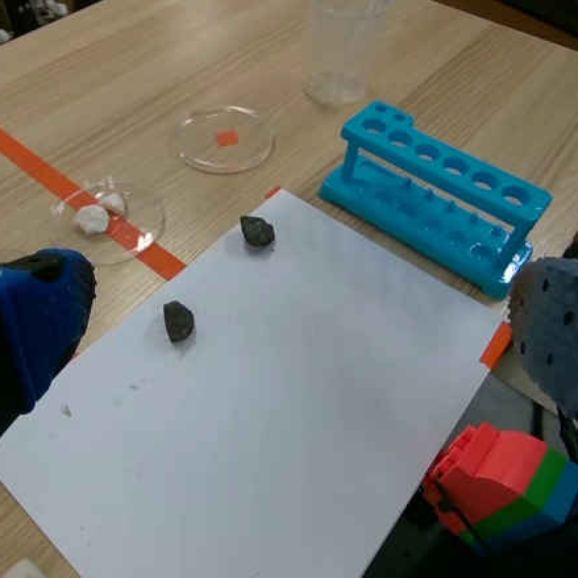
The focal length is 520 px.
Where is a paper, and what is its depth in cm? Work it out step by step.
Pixel: (278, 433)
Edge pixels: (109, 332), (399, 514)
Span in the image = √((399 − 109)² + (514 − 332)²) = 342 px
True span ≈ 21.1 cm
Distance = focal length × true span / span in the image = 520 × 21.1 / 342 = 32.1 cm
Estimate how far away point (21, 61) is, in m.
0.566
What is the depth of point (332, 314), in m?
0.366
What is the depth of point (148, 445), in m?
0.306
